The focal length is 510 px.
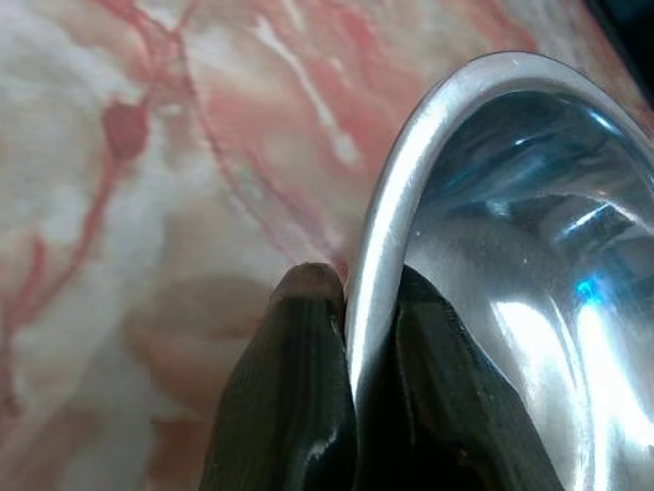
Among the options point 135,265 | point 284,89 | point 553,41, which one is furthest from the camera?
point 553,41

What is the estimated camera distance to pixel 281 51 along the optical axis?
227 mm

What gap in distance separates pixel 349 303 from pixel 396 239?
13 millimetres

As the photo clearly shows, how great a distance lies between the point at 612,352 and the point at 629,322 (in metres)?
0.012

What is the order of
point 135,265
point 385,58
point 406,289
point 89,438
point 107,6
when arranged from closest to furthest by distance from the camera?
point 406,289, point 89,438, point 135,265, point 107,6, point 385,58

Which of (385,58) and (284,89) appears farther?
(385,58)

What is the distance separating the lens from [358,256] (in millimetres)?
78

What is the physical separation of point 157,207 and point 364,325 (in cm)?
10.4

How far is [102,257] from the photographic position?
13.7cm

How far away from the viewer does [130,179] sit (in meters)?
0.153

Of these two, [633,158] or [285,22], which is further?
[285,22]

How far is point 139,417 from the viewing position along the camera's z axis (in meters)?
0.127

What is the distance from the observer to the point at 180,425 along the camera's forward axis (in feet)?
0.436

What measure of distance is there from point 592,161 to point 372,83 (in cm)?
14.1

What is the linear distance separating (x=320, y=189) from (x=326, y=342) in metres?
0.147

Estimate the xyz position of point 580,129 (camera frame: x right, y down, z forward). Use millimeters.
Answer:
(69, -31, 139)

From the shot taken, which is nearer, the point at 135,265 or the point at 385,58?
the point at 135,265

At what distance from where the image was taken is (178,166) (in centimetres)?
16.6

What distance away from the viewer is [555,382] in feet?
0.557

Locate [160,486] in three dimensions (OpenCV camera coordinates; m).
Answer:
(-0.042, 0.060, 0.124)

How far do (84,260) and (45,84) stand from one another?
2.22 inches

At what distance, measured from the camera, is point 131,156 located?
6.13 inches

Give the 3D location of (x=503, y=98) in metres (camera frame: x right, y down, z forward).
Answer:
(0.037, -0.030, 0.106)
